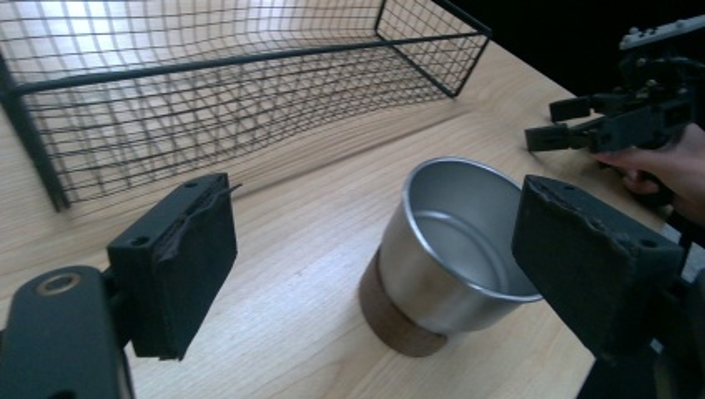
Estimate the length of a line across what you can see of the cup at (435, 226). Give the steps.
Real size ≈ 7.8 cm
Edges: (423, 163), (457, 330)
Size in pixels = √((457 − 423)² + (330 − 163)²) = 170 px
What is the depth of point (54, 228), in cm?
19.0
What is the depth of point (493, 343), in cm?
21.4
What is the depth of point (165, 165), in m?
0.24
